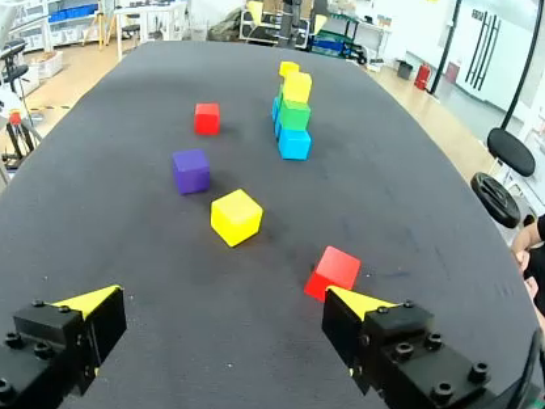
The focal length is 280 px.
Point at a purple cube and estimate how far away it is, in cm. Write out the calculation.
Pixel: (191, 171)
Endpoints: (191, 150), (191, 192)
Span in the image = 192 - 150 = 42 px
Real span ~ 4.1 cm
Depth = focal length * real span / span in the image = 280 * 4.1 / 42 = 27.3 cm
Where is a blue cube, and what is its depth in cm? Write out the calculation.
Pixel: (294, 143)
Endpoints: (278, 144), (311, 144)
Span in the image = 311 - 278 = 33 px
Real span ~ 3.9 cm
Depth = focal length * real span / span in the image = 280 * 3.9 / 33 = 33.1 cm
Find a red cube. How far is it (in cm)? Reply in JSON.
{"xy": [337, 269], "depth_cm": 18.5}
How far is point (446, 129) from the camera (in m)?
2.457
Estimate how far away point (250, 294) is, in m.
0.200
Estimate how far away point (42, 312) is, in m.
0.062
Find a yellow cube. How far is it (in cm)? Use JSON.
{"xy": [235, 213], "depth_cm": 21.7}
